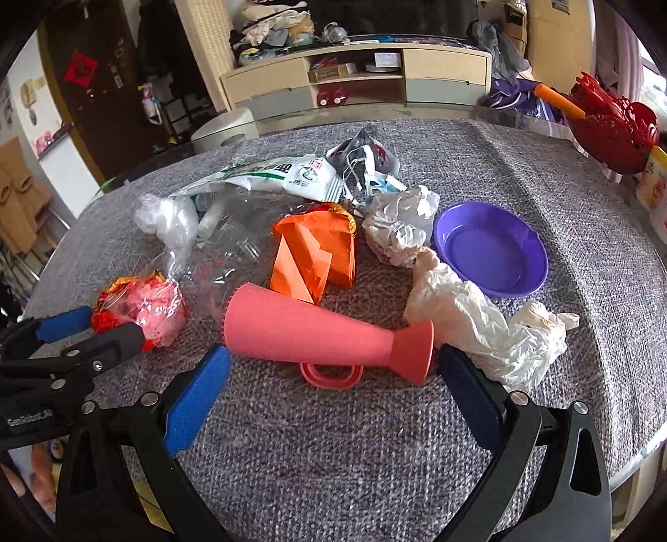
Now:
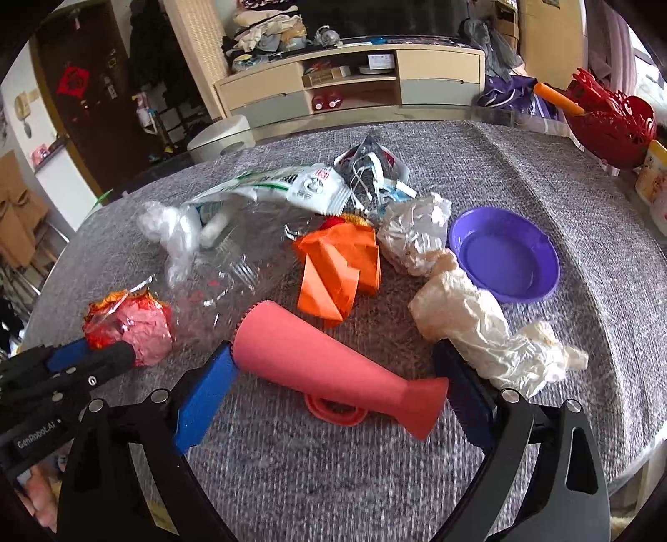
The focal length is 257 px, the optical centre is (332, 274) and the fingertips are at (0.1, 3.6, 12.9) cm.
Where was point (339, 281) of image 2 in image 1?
[311, 262]
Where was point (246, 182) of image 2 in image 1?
[238, 172]
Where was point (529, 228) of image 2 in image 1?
[518, 223]
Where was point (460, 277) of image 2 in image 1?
[445, 271]
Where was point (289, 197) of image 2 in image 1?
[286, 185]
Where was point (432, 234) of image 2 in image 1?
[418, 226]
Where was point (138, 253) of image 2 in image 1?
[135, 238]
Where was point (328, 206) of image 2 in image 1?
[326, 194]
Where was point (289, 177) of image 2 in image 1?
[283, 167]
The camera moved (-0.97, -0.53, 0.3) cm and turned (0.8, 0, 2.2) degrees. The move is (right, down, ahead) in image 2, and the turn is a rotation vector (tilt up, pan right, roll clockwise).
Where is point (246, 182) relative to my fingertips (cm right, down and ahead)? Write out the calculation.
Same point in image 1: (238, 172)
Lens distortion: too large to triangulate
Depth by eye ≈ 15.8 cm
Right of the camera ≈ -5.8 cm
Down from the camera ≈ -6.2 cm
Offset = (right, down, depth) - fingertips = (-5.8, -6.2, 15.8) - (0.1, 3.6, 12.9) = (-5.9, -9.8, 2.9) cm
Would the fingertips close on that exact spot? no
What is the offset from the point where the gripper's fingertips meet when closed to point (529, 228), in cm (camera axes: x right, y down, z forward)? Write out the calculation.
Same point in image 1: (518, 223)
Lens distortion: too large to triangulate
Depth by eye ≈ 13.5 cm
Right of the camera ≈ 13.4 cm
Down from the camera ≈ -3.1 cm
Offset = (right, down, depth) - fingertips = (13.4, -3.1, 13.5) - (0.1, 3.6, 12.9) = (13.3, -6.7, 0.6) cm
Would the fingertips close on that exact spot? no
